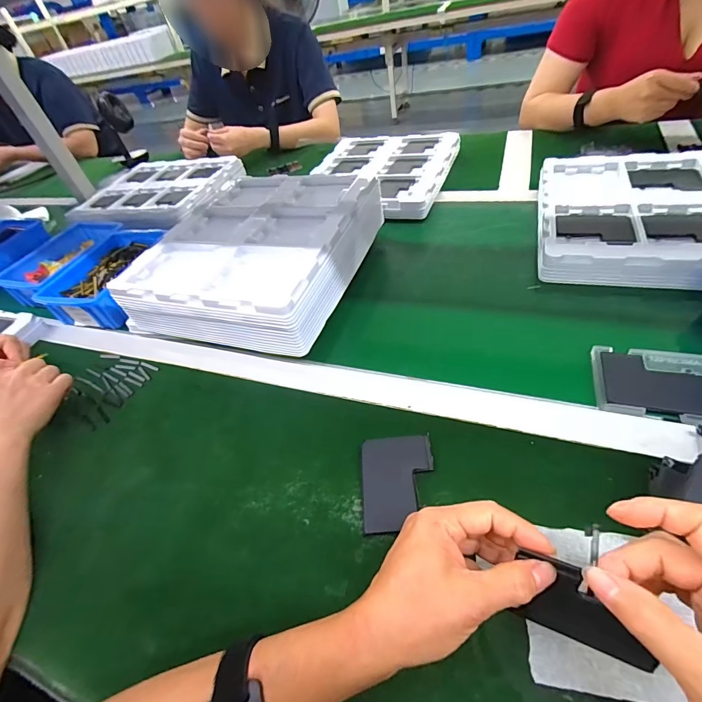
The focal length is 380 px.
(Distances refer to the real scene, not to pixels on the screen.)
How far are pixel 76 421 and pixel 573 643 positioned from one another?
1.715 feet

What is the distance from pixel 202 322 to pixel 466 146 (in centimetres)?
70.5

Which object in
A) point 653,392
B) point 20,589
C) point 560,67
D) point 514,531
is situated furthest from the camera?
point 560,67

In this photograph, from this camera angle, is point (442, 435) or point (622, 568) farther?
point (442, 435)

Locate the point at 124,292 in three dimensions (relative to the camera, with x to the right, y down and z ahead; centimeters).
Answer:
(-28.6, -7.4, 47.6)

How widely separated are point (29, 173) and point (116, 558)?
1409 mm

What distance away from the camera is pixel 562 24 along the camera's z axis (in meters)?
0.750

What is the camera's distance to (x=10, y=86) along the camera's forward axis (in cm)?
74.9

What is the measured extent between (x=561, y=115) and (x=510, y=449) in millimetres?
739

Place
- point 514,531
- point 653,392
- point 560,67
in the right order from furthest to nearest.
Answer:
point 560,67 > point 653,392 > point 514,531

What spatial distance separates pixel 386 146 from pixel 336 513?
0.779 meters

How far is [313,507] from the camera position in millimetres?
341

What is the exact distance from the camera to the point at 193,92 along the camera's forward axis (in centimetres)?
103.5

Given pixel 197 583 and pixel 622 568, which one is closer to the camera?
pixel 622 568

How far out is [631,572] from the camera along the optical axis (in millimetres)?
203

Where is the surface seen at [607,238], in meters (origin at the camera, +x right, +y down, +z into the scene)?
(0.329, -0.144, 0.484)

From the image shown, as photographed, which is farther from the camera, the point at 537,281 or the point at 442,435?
the point at 537,281

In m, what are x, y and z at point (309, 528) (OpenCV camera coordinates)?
(-0.036, 0.155, 0.329)

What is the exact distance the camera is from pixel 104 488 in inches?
14.82

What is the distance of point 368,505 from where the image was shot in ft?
1.086

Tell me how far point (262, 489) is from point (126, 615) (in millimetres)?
137

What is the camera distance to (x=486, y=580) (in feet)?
0.707

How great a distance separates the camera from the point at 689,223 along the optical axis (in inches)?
18.53
